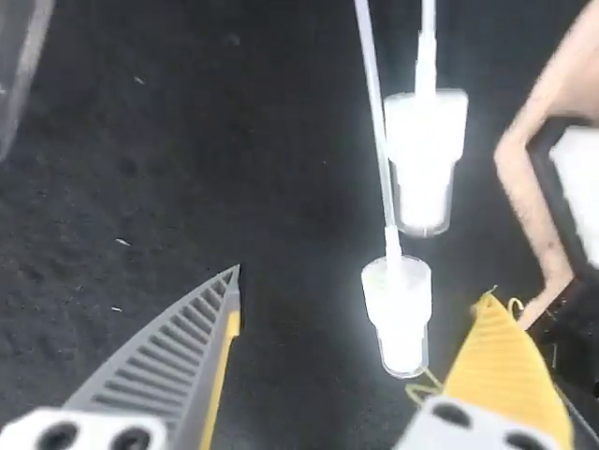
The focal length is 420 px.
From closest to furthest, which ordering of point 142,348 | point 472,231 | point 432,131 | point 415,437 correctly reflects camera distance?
point 415,437
point 142,348
point 432,131
point 472,231

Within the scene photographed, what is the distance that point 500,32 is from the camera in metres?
0.136

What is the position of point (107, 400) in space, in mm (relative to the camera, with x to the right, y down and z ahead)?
(-34, 34, 80)

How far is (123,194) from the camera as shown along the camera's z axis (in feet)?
0.502

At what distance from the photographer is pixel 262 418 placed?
18.3 cm

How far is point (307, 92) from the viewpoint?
143mm

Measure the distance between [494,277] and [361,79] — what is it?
0.090 metres

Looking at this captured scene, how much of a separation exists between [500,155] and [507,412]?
96mm

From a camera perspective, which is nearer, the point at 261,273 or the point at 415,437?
the point at 415,437

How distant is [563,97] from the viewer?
0.142 meters

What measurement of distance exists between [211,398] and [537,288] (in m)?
0.132

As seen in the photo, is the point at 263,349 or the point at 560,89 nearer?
the point at 560,89

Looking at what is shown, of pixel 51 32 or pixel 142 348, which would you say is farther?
pixel 51 32

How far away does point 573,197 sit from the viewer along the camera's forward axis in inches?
5.84

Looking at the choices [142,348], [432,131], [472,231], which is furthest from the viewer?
[472,231]

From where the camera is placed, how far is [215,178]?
0.151 metres

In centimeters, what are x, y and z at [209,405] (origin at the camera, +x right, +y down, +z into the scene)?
(-1.7, 4.1, 9.4)

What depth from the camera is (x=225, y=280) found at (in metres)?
0.123

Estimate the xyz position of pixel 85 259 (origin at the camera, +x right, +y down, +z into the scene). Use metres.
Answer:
(-0.076, 0.015, 0.161)

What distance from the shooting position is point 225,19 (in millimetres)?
136

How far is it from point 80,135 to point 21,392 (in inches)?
4.57

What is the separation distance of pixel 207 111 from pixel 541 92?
11.1 cm

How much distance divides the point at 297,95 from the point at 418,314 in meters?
0.083
